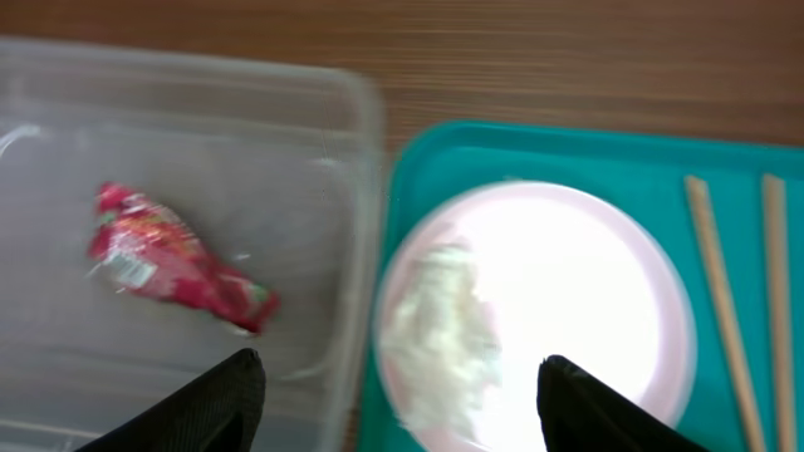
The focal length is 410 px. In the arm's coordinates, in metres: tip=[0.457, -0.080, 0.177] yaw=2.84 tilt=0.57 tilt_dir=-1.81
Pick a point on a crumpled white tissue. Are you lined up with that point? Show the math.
Crumpled white tissue: at (432, 313)
Going straight down, the gripper lands at: (413, 311)
Offset right in the picture: about 0.012 m
Offset up in the picture: about -0.002 m
Picture right, in the arm's axes = (cos(yaw), sin(yaw)) = (cos(2.84), sin(2.84)) = (-0.955, 0.297)
Picture up, in the arm's axes = (-sin(yaw), cos(yaw)) = (-0.297, -0.955)
Move = offset right * picture right + offset up * picture up = 0.012 * (-0.955, 0.297) + (-0.002) * (-0.297, -0.955) = (-0.011, 0.005) m
Target = tip + move = (0.457, -0.080) + (-0.011, 0.005) = (0.446, -0.075) m
Distance to move = sqrt((-0.011)^2 + 0.005^2) = 0.012 m
Lined up (within 0.02 m)? 0.012 < 0.02, so yes
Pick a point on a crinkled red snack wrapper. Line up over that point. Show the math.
Crinkled red snack wrapper: at (176, 261)
Going straight down, the gripper lands at: (413, 311)
Offset right in the picture: about -0.144 m
Offset up in the picture: about 0.029 m
Picture right, in the arm's axes = (cos(yaw), sin(yaw)) = (cos(2.84), sin(2.84)) = (-0.955, 0.297)
Picture up, in the arm's axes = (-sin(yaw), cos(yaw)) = (-0.297, -0.955)
Move = offset right * picture right + offset up * picture up = -0.144 * (-0.955, 0.297) + 0.029 * (-0.297, -0.955) = (0.129, -0.070) m
Target = tip + move = (0.457, -0.080) + (0.129, -0.070) = (0.586, -0.150) m
Distance to move = sqrt(0.129^2 + (-0.070)^2) = 0.147 m
Already lined up (within 0.02 m)? 0.147 >= 0.02, so no
